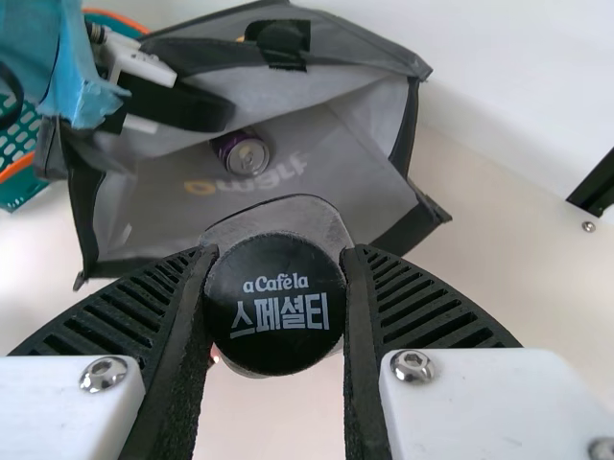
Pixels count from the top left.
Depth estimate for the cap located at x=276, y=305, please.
around 9.6 centimetres
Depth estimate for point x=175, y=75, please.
around 21.7 centimetres
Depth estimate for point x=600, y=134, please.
around 37.5 centimetres
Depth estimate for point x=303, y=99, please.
around 28.3 centimetres
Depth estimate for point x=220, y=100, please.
around 26.3 centimetres
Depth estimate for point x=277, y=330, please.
around 9.6 centimetres
